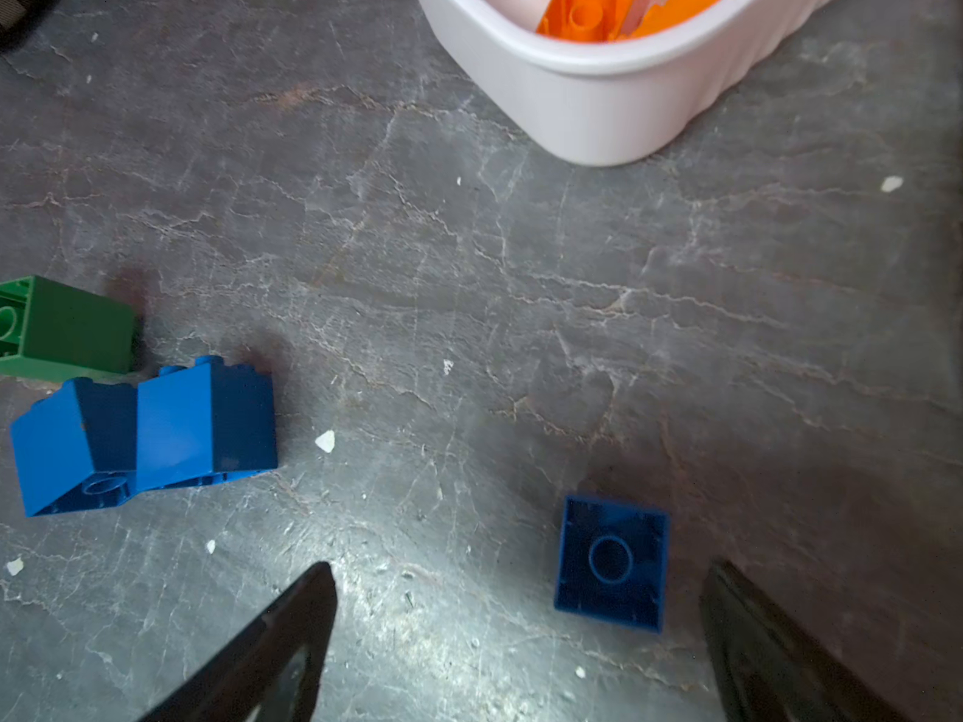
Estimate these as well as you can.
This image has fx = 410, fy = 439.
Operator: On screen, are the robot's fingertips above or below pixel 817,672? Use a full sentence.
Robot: The robot's fingertips appear above pixel 817,672 in the photo.
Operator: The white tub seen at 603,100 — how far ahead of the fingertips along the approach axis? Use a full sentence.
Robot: The forward distance from the fingertips along the gripper's axis to the white tub seen at 603,100 is 8.5 cm.
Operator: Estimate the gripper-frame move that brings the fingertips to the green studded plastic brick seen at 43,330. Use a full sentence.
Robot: The TCP reaches the green studded plastic brick seen at 43,330 after a tool-frame translation of 18.4 cm to the left, 2.2 cm up and 8.9 cm forward.
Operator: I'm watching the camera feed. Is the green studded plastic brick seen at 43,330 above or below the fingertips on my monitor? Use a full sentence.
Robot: In the picture, the green studded plastic brick seen at 43,330 is above the fingertips.
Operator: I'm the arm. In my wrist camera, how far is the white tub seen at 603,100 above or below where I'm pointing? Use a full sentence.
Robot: To bring the jaws onto the white tub seen at 603,100 vertically in the wrist view, the gripper should travel 9.6 cm up.
